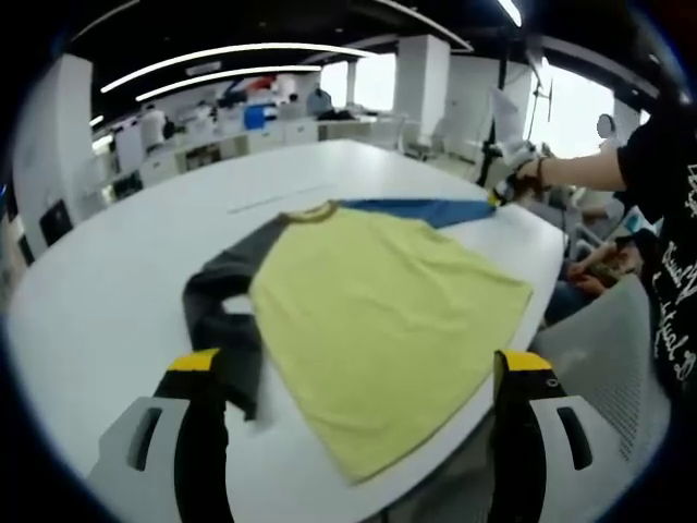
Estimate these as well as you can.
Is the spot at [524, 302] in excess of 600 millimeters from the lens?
no
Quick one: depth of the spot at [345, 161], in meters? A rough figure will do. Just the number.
0.80
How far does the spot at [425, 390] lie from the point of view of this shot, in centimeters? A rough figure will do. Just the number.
19
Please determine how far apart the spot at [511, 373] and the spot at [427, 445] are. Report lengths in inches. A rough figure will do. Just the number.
5
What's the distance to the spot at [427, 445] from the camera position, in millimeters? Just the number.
146
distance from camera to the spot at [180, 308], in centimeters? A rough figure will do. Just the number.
25
